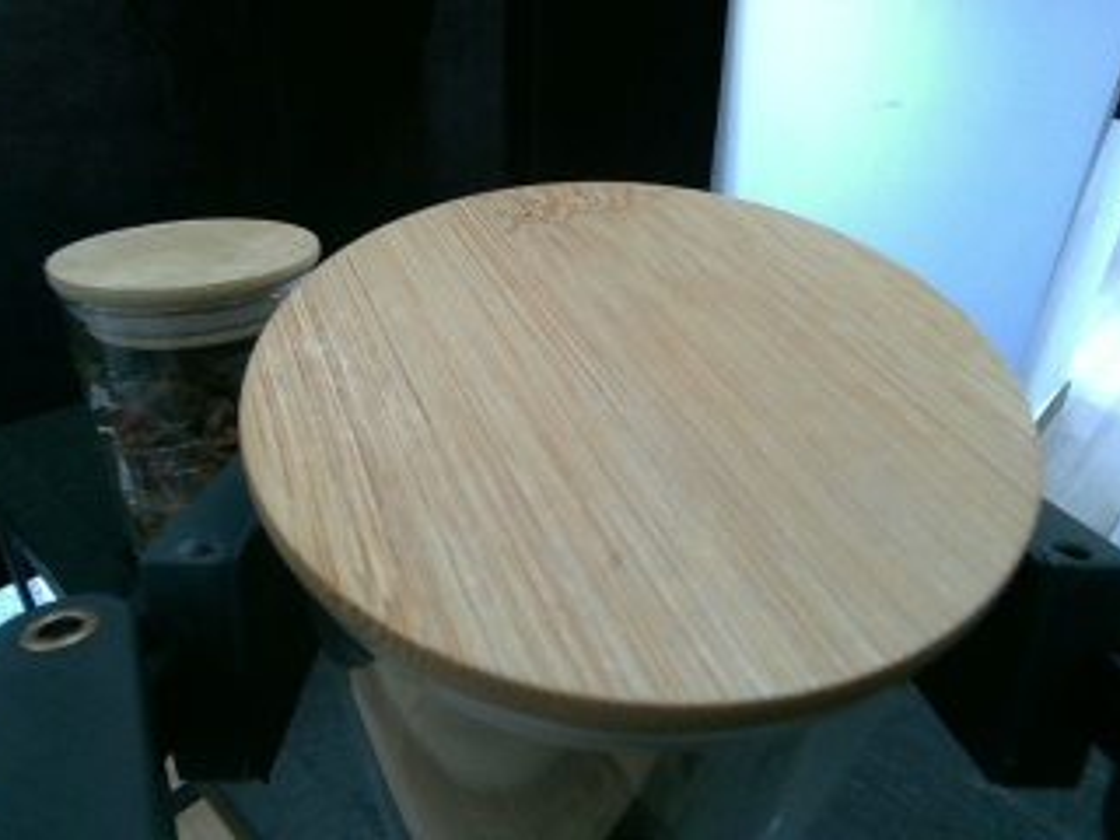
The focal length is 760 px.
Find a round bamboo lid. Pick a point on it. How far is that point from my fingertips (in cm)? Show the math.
Where the fingertips would meet: at (586, 463), depth ≈ 11.2 cm
Round bamboo lid: at (642, 435), depth ≈ 6.9 cm
Forward = object depth - fingertip depth = 6.9 - 11.2 = -4.3 cm
Right of the fingertips ≈ 0.2 cm
Down from the fingertips ≈ -0.5 cm
Straight-line distance = √(forward² + right² + down²) = √((-4.3)² + 0.2² + (-0.5)²) = 4.3 cm
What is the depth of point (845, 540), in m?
0.061
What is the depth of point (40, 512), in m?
0.241
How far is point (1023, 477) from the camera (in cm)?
6.6
